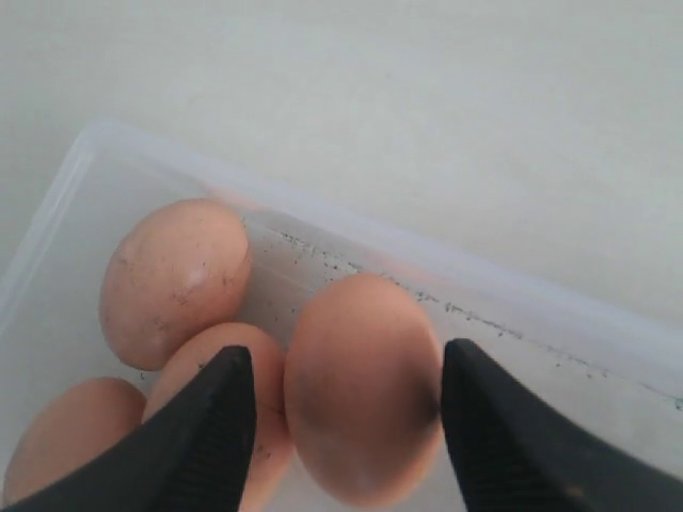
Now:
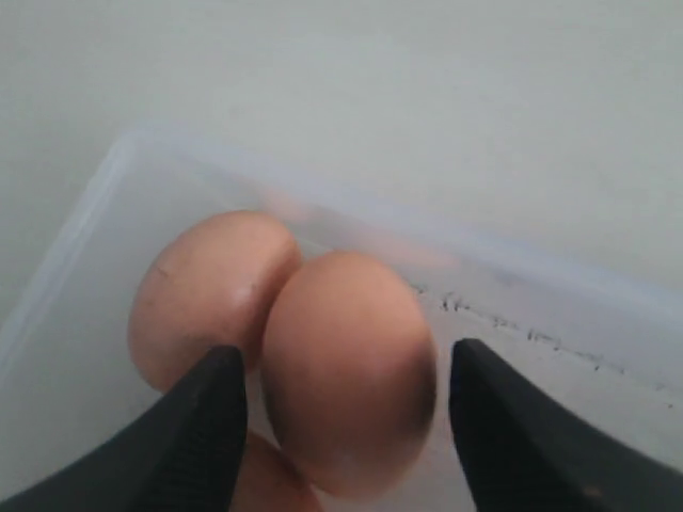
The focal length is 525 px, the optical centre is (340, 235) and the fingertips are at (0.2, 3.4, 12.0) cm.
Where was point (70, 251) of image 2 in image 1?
[44, 235]
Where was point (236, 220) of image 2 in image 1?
[192, 211]
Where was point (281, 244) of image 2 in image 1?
[236, 234]
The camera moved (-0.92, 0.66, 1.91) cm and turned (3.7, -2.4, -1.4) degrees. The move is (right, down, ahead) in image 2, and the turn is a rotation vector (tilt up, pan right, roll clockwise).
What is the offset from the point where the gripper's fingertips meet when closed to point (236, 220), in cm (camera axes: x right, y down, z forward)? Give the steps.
Same point in image 1: (192, 211)
Lens distortion: small
Corrected for the turn = (192, 211) rotated by (-3.7, 2.4, 1.4) degrees = (216, 242)
Shift in y = 242 - 220 = 22 px
Pixels from centre = 242 - 235 = 7 px
Depth = (focal length × move down - pixels from centre × move ahead) / shift = (525 × 0.66 - 7 × 1.91) / 22 = (346.5 - 13.37) / 22 = 333.13 / 22 = 15.1 cm
Right of the camera = (x - centre x) × depth / focal length = (236 - 340) × 15.1 / 525 = -3.0 cm
Down from the camera = (y - centre y) × depth / focal length = (220 - 235) × 15.1 / 525 = -0.4 cm
From the fingertips = (right, down, depth) - fingertips = (-3.0, -0.4, 15.1) - (0.2, 3.4, 12.0) = (-3.2, -3.8, 3.1) cm
If I closed now, would that point be between the fingertips? no
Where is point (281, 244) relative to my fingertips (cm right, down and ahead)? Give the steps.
Same point in image 1: (236, 234)
Lens distortion: small
Corrected for the turn = (236, 234) rotated by (-3.7, 2.4, 1.4) degrees = (258, 266)
Shift in x = 258 - 281 = -23 px
Pixels from centre = 258 - 340 = -82 px
Depth = (focal length × move right - pixels from centre × move ahead) / shift = (525 × (-0.92) - (-82) × 1.91) / (-23) = (-483 - (-156.62)) / (-23) = -326.38 / (-23) = 14.2 cm
Right of the camera = (x - centre x) × depth / focal length = (281 - 340) × 14.2 / 525 = -1.6 cm
Down from the camera = (y - centre y) × depth / focal length = (244 - 235) × 14.2 / 525 = 0.2 cm
From the fingertips = (right, down, depth) - fingertips = (-1.6, 0.2, 14.2) - (0.2, 3.4, 12.0) = (-1.8, -3.2, 2.2) cm
If I closed now, would that point be between the fingertips? no
